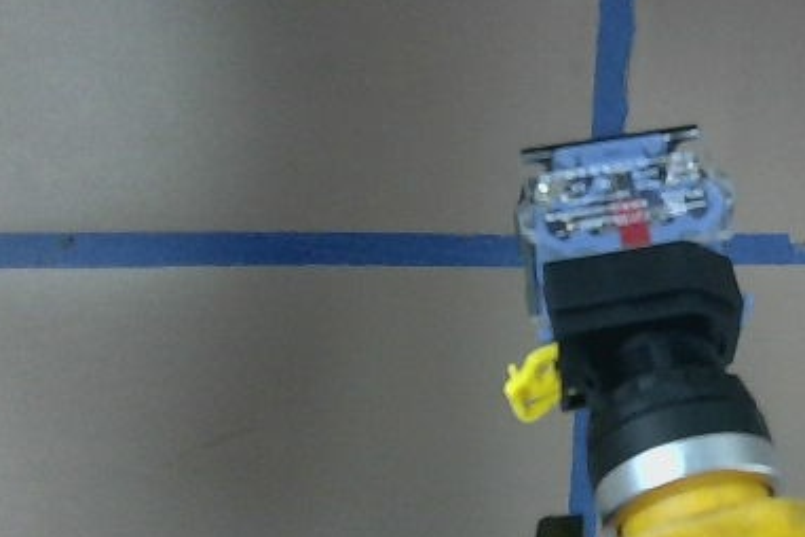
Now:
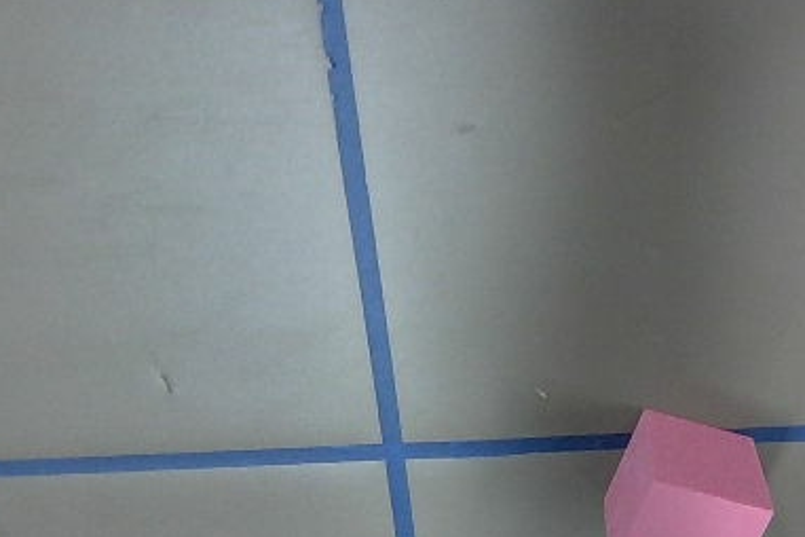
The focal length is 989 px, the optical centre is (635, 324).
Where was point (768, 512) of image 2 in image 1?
out of view
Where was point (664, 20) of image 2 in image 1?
[220, 346]
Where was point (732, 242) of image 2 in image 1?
out of view
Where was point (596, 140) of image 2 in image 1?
[140, 494]
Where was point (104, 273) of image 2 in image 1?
out of view
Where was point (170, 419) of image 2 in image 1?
out of view
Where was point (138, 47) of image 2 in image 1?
out of view
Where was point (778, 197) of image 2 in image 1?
out of view
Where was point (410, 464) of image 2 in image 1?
out of view
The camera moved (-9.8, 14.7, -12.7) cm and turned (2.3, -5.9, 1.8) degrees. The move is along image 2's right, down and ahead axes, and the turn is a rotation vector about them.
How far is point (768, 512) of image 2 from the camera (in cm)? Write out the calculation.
In image 1: out of view, so can't triangulate
Depth ≈ 45.0 cm
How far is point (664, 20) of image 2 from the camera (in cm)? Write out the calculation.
In image 1: (220, 346)
Lens distortion: small
Corrected for the turn = (220, 346) rotated by (-2.3, 5.9, -1.8) degrees = (336, 395)
Shift in y = 395 − 20 = 375 px
Pixels from centre = 395 − 324 = 71 px
Depth = (focal length × move down − pixels from centre × move ahead) ÷ shift = (989 × 14.7 − 71 × (-12.7)) ÷ 375 = (14538.3 − (-901.7)) ÷ 375 = 15440 ÷ 375 = 41.2 cm
